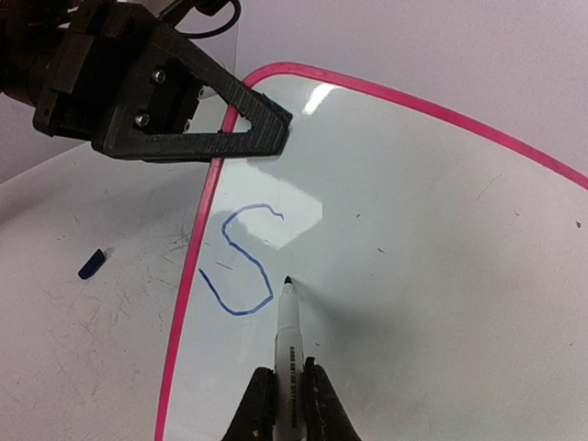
EE-frame delta to the whiteboard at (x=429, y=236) = Right by 2.4 inches, then up by 0.9 inches, then forward by 2.1 inches
distance from fingertips to the white marker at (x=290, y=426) = 0.9 inches
